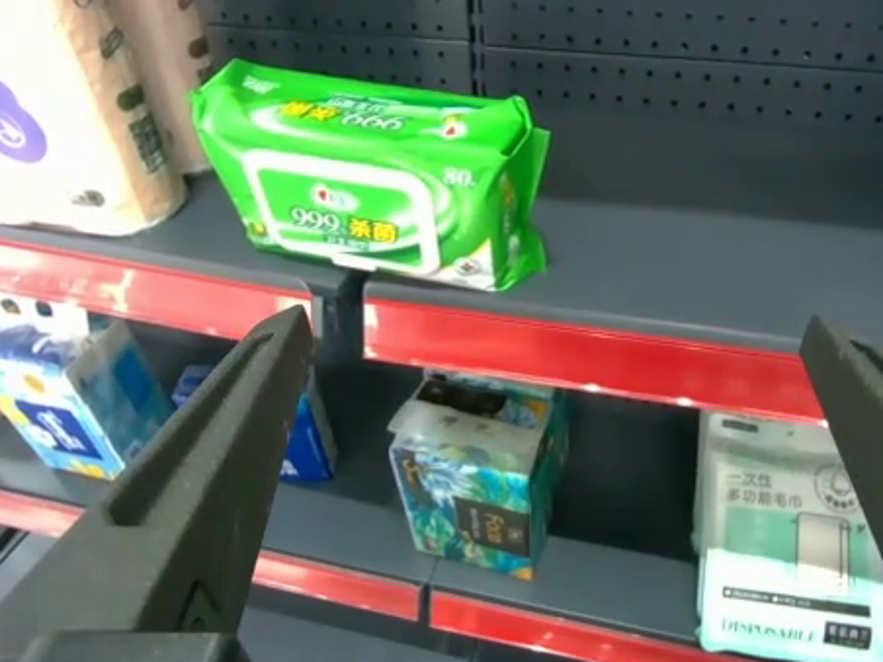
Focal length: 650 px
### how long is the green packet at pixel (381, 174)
19.1 cm.

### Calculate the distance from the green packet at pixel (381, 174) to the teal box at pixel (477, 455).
28.8 cm.

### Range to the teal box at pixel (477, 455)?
56.4 cm.

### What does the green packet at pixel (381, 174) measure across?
10.7 cm.

